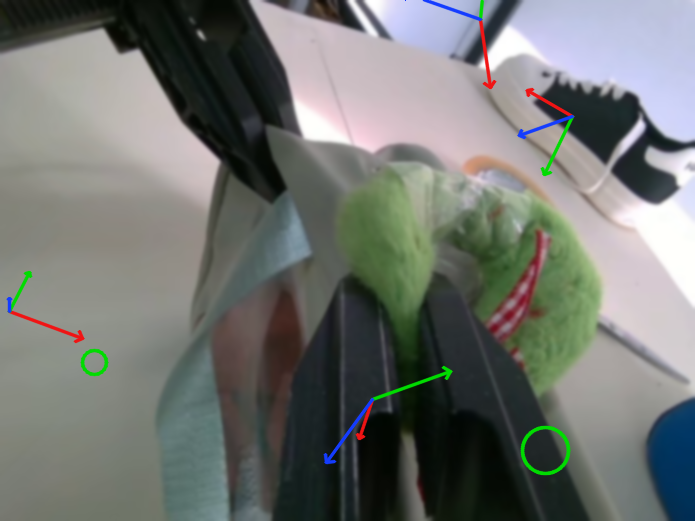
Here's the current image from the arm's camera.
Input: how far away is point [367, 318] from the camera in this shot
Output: 0.067 m
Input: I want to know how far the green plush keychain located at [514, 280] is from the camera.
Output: 0.097 m
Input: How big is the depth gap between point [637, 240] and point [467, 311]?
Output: 0.460 m
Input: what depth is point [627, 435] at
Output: 0.331 m
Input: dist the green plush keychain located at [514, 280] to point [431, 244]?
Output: 0.024 m
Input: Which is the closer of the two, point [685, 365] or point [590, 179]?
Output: point [685, 365]
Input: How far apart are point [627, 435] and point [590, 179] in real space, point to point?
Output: 0.308 m
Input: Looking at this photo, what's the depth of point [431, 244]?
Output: 0.087 m
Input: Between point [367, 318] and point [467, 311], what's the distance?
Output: 0.018 m
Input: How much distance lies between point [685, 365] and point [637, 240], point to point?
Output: 0.174 m
